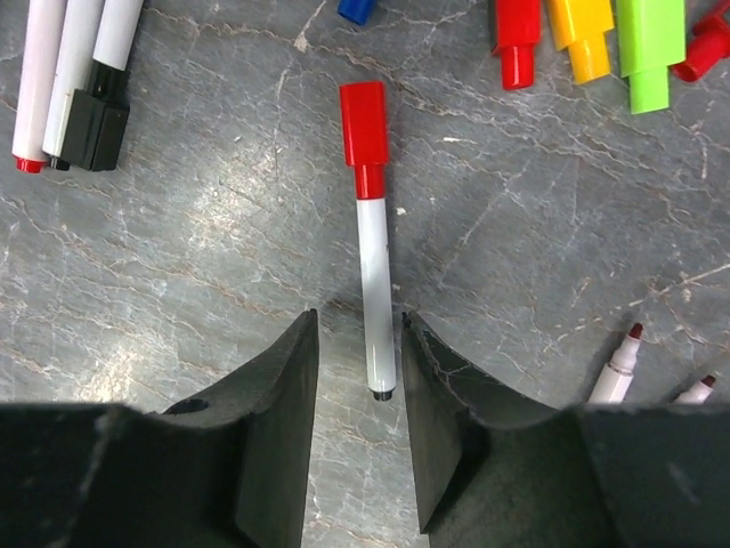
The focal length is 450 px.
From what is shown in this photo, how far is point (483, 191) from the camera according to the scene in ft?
0.467

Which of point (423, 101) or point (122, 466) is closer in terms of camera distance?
point (122, 466)

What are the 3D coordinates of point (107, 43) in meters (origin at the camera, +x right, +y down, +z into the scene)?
(-0.078, -0.070, 0.133)

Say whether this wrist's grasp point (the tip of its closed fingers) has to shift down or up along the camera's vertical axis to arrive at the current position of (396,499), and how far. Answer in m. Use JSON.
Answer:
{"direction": "down", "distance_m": 0.072}

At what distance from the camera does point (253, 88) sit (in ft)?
0.465

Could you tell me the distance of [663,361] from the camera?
0.150 m

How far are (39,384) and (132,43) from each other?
0.455ft

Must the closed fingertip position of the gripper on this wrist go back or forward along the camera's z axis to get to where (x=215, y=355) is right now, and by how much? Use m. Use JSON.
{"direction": "forward", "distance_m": 0.019}

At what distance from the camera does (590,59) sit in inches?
4.72

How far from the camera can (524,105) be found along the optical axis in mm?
134

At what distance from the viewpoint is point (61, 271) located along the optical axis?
0.546ft

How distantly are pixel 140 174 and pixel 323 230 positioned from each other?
0.218 ft

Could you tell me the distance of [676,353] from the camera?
0.489ft

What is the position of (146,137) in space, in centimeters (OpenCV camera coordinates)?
(-7.4, -4.7, 15.0)

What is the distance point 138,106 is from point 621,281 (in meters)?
0.170

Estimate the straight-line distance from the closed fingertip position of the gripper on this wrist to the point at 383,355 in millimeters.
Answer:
14

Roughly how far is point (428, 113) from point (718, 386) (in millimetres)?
135

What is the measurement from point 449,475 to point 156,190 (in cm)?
13.8

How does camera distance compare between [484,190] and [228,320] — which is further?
[228,320]

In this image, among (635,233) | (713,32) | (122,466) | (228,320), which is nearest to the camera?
(122,466)

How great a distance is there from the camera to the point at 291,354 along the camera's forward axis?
0.341 feet

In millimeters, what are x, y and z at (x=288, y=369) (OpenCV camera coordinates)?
(-16, 20, 95)

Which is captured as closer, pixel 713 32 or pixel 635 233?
pixel 713 32

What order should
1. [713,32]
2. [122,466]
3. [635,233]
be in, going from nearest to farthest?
[122,466], [713,32], [635,233]

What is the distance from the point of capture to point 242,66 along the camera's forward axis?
14.0 cm

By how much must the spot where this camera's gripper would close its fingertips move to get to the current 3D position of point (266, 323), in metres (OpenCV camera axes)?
(-0.034, 0.001, 0.013)

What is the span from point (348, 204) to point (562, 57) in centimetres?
7.8
